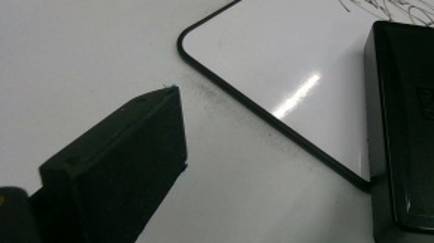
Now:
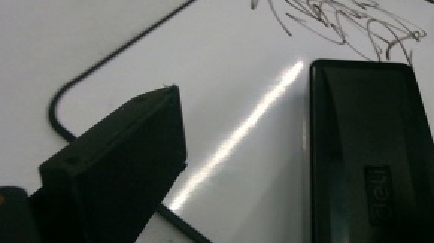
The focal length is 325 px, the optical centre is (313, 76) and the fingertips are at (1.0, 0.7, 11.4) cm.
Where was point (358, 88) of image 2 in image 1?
[410, 41]
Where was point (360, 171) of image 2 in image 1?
[413, 89]
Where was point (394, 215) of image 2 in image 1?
out of view
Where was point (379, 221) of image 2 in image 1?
[428, 118]
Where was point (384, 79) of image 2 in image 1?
[429, 38]
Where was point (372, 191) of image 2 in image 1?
[422, 101]
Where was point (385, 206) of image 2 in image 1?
[431, 110]
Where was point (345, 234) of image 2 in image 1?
[406, 127]
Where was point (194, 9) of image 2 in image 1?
out of view
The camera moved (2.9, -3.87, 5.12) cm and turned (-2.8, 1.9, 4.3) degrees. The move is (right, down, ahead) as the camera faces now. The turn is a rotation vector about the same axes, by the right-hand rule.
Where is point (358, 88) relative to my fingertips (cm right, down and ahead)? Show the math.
Match in image 1: (410, 41)
Lens distortion: small
With the camera's turn undone = (410, 41) rotated by (2.8, -1.9, -4.3) degrees = (396, 18)
Parallax in y = 18 − 88 = -70 px
Pixels from centre = 18 − 76 = -58 px
Depth = (focal length × move down − pixels from centre × move ahead) / parallax = (325 × (-3.87) − (-58) × 5.12) / (-70) = (-1257.75 − (-296.96)) / (-70) = -960.79 / (-70) = 13.7 cm
Right of the camera = (x − centre x) × depth / focal length = (358 − 313) × 13.7 / 325 = 1.9 cm
Down from the camera = (y − centre y) × depth / focal length = (88 − 76) × 13.7 / 325 = 0.5 cm
Offset = (right, down, depth) − fingertips = (1.9, 0.5, 13.7) − (1.0, 0.7, 11.4) = (0.9, -0.2, 2.3) cm
If I closed now, would that point be between the fingertips? no
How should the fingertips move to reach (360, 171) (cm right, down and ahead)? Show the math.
Match in image 1: (413, 89)
Lens distortion: small
With the camera's turn undone = (413, 89) rotated by (2.8, -1.9, -4.3) degrees = (401, 66)
Parallax in y = 66 − 171 = -105 px
Pixels from centre = 66 − 76 = -10 px
Depth = (focal length × move down − pixels from centre × move ahead) / parallax = (325 × (-3.87) − (-10) × 5.12) / (-105) = (-1257.75 − (-51.2)) / (-105) = -1206.55 / (-105) = 11.5 cm
Right of the camera = (x − centre x) × depth / focal length = (360 − 313) × 11.5 / 325 = 1.7 cm
Down from the camera = (y − centre y) × depth / focal length = (171 − 76) × 11.5 / 325 = 3.4 cm
Offset = (right, down, depth) − fingertips = (1.7, 3.4, 11.5) − (1.0, 0.7, 11.4) = (0.7, 2.7, 0.1) cm
If I closed now, would that point be between the fingertips? no
